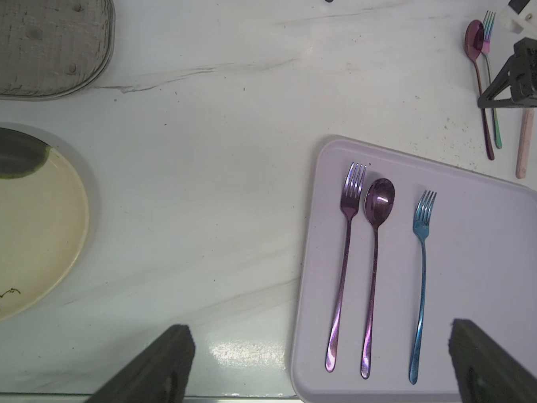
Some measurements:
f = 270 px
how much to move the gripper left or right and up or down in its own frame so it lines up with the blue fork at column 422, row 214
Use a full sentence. To line the gripper up with the blue fork at column 422, row 214 in its own frame, it should move 0.155 m right and 0.107 m down.
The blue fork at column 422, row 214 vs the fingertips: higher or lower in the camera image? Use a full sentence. In the camera image, the blue fork at column 422, row 214 appears higher than the fingertips.
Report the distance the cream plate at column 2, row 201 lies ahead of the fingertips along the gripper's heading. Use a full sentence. Looking down the gripper's axis, the fingertips are behind the cream plate by 0.132 m.
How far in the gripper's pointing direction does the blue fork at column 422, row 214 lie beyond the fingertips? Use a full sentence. The along-axis distance from the fingertips to the blue fork at column 422, row 214 works out to 0.231 m.
